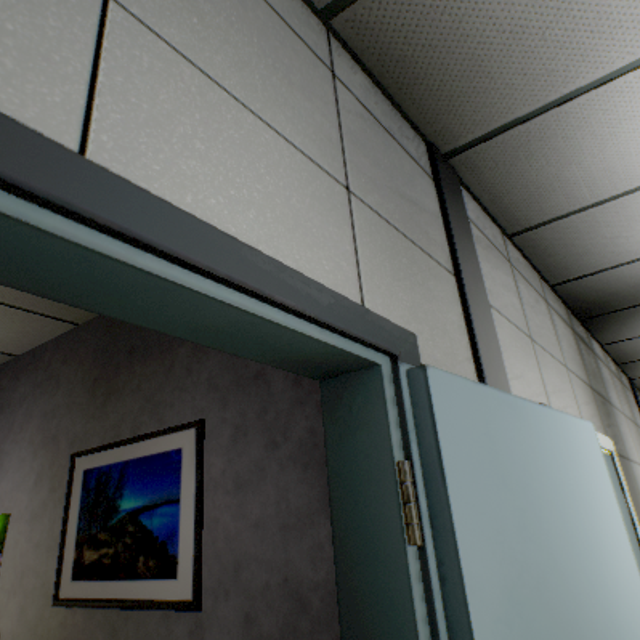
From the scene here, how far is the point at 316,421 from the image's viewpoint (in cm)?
240

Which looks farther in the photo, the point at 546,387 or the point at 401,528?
the point at 546,387

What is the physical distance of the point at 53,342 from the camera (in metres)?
4.16

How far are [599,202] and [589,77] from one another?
3.57ft

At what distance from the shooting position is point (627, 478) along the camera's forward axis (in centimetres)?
427

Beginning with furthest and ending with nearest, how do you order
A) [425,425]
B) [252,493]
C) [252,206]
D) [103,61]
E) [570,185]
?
[570,185]
[252,493]
[425,425]
[252,206]
[103,61]

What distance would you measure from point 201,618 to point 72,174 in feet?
7.94

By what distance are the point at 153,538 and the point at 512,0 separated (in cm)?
297

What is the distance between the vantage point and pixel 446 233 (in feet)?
7.20

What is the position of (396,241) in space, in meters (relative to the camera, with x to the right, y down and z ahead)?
(0.25, -0.27, 1.72)

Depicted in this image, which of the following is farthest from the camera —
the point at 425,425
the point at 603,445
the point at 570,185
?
the point at 603,445

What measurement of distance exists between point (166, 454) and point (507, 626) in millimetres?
2149

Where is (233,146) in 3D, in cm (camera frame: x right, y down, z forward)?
(-19, -38, 109)

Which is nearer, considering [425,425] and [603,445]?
[425,425]

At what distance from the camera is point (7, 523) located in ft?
12.4

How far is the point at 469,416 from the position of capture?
4.73ft

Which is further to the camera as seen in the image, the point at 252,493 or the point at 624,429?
the point at 624,429

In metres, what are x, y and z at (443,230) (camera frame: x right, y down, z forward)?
(0.52, -0.39, 2.21)

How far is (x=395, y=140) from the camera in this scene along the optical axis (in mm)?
2038

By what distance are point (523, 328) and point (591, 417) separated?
1.34 m

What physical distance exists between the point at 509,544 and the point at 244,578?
1.45 m

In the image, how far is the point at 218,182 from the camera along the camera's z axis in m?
1.02

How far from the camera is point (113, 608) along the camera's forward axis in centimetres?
288
